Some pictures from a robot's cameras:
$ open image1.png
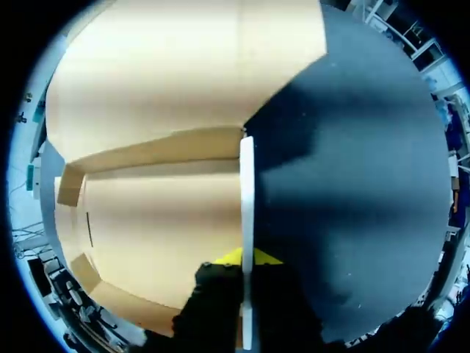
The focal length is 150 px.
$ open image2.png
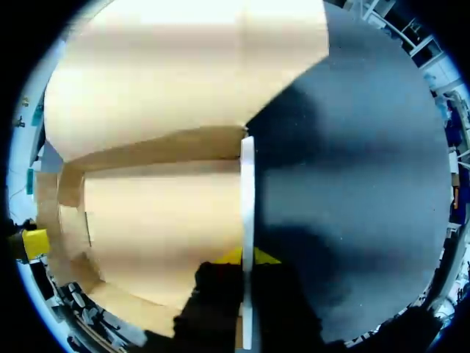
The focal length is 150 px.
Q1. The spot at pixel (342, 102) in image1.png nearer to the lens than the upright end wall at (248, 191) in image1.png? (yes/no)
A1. no

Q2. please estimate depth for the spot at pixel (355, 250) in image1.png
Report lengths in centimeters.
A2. 10.3 centimetres

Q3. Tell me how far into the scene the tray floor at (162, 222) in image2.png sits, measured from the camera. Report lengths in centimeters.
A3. 10.8 centimetres

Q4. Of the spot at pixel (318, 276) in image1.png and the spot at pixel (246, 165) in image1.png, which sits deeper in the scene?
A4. the spot at pixel (318, 276) in image1.png

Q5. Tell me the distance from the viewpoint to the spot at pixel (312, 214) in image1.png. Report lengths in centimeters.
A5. 10.6 centimetres

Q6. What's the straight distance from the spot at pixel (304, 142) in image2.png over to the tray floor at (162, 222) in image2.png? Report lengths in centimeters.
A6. 12.5 centimetres

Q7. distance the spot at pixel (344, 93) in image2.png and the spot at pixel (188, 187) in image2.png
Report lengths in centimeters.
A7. 16.4 centimetres

